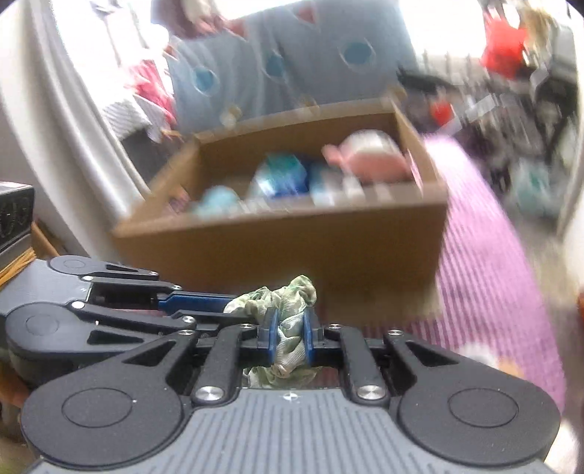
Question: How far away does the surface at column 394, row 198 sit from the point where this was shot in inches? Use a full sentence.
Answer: The range from the camera to the surface at column 394, row 198 is 8.1 inches.

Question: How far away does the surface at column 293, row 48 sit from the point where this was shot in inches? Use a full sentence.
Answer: The range from the camera to the surface at column 293, row 48 is 55.6 inches.

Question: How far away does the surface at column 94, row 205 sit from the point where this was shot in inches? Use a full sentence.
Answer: The range from the camera to the surface at column 94, row 205 is 40.6 inches.

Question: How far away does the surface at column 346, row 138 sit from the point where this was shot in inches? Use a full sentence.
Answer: The range from the camera to the surface at column 346, row 138 is 17.3 inches.

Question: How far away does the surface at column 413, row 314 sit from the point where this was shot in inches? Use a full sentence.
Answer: The range from the camera to the surface at column 413, row 314 is 9.8 inches.

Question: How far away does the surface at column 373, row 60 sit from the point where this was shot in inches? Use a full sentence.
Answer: The range from the camera to the surface at column 373, row 60 is 53.3 inches.

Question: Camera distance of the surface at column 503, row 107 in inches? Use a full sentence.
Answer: From where the picture was taken, the surface at column 503, row 107 is about 28.7 inches away.

